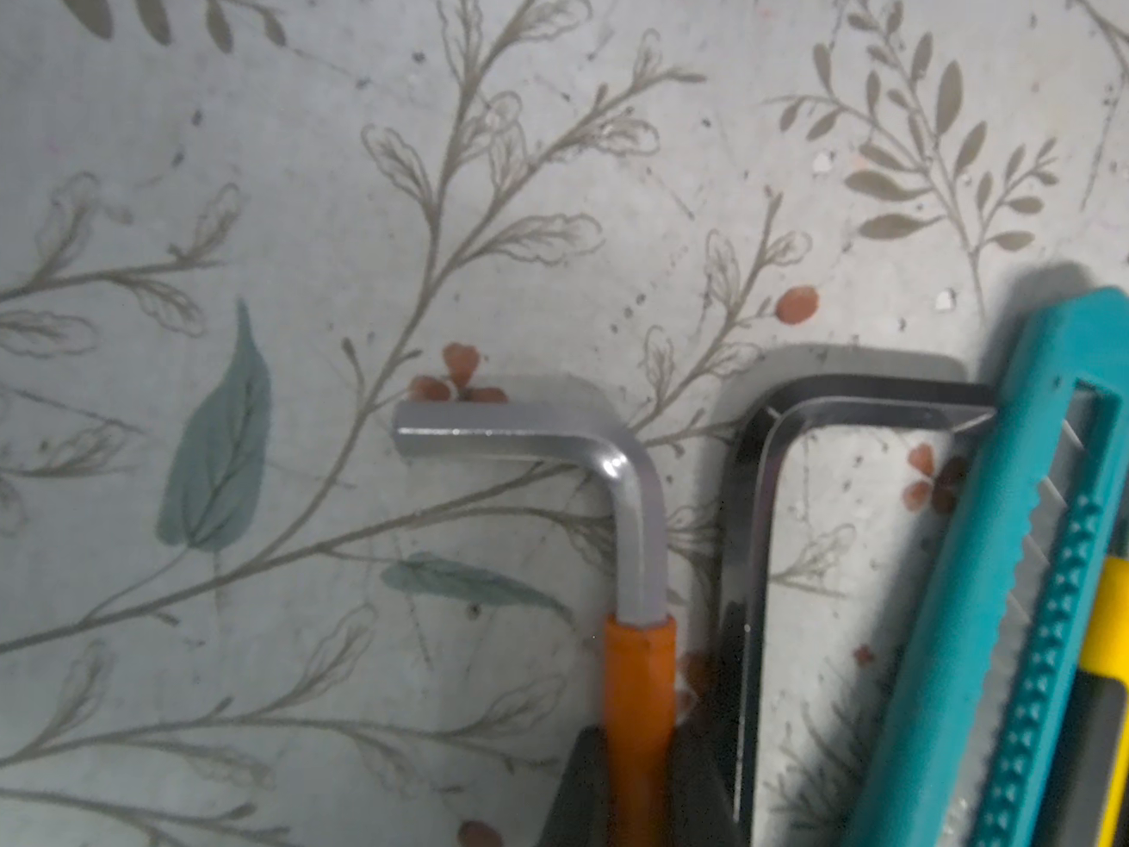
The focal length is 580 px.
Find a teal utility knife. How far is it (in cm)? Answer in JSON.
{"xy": [1085, 344], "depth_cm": 9.6}
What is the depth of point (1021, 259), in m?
0.104
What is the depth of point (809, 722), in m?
0.103
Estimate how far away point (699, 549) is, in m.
0.099
